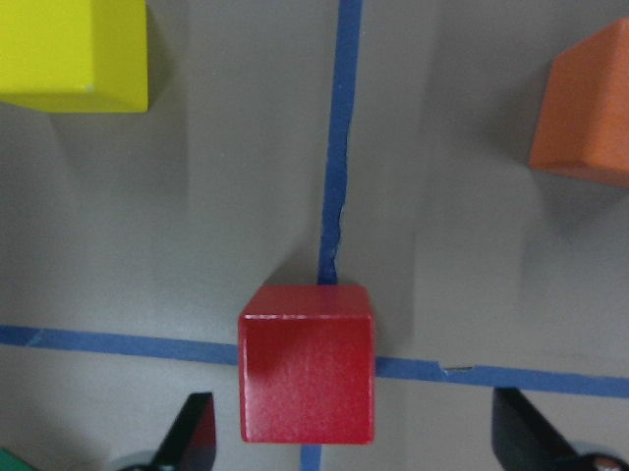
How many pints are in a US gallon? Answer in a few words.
Eight pints
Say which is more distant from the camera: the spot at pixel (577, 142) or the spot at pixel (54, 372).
spot at pixel (54, 372)
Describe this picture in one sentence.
Colored blocks, including red, yellow and orange ones, sit on a gray surface marked with crossing blue lines, with dark gripper fingers at the bottom edge.
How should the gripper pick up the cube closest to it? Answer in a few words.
Grip it by opposite sides
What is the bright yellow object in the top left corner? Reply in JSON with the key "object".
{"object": "block"}
